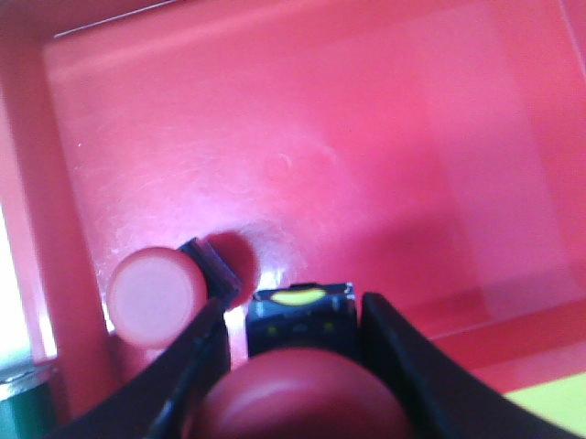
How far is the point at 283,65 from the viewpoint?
0.25 m

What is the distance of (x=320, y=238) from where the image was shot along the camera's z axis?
0.24 meters

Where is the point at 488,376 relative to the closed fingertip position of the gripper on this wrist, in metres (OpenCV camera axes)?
(0.085, 0.042, 0.086)

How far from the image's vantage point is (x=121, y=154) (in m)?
0.25

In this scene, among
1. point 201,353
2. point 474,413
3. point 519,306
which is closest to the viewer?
point 474,413

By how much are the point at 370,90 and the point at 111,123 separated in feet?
0.47

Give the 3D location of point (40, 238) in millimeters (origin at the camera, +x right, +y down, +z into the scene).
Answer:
(-126, 15, 229)

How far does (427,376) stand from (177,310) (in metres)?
0.11

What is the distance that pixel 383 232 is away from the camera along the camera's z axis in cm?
24.0

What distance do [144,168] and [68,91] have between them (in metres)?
0.06

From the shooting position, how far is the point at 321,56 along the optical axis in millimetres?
249

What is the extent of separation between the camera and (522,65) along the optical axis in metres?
0.24

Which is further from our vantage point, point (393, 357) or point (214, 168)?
point (214, 168)

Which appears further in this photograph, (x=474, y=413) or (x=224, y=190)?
(x=224, y=190)

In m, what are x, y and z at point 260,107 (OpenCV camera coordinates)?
(-0.016, -0.056, 0.249)

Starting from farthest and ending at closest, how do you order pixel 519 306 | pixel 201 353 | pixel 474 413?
pixel 519 306 → pixel 201 353 → pixel 474 413

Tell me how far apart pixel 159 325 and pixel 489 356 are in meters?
0.15

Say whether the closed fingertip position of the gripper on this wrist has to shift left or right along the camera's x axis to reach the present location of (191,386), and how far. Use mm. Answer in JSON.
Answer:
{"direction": "left", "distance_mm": 19}

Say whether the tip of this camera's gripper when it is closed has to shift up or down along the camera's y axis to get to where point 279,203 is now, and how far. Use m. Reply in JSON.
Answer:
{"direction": "up", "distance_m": 0.035}

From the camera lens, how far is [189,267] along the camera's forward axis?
17.1 centimetres

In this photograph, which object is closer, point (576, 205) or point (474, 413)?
point (474, 413)

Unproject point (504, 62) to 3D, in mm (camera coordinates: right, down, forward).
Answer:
(115, -78, 243)

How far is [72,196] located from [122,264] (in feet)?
0.34

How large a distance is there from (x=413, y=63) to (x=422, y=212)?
0.08 m

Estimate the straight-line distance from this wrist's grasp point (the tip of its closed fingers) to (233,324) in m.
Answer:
0.13

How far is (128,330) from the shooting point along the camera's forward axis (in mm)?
167

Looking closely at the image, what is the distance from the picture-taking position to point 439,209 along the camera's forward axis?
23.9cm
